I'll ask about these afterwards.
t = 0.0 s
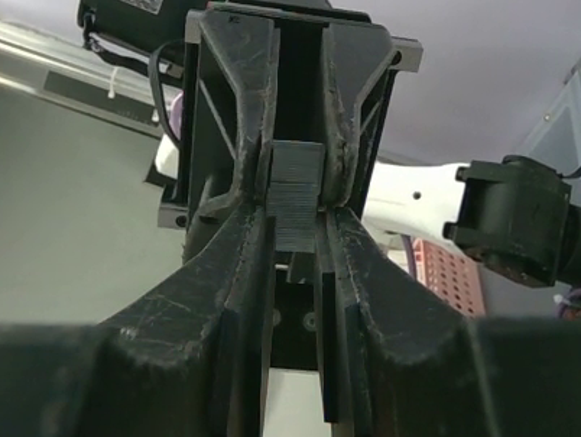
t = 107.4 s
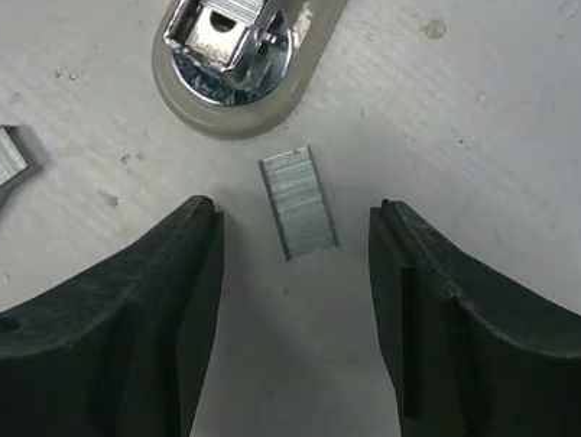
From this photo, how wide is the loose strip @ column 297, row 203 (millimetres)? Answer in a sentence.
That'd be about 12 mm.
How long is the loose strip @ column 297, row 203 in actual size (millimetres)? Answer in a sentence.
I make the loose strip @ column 297, row 203 about 25 mm.
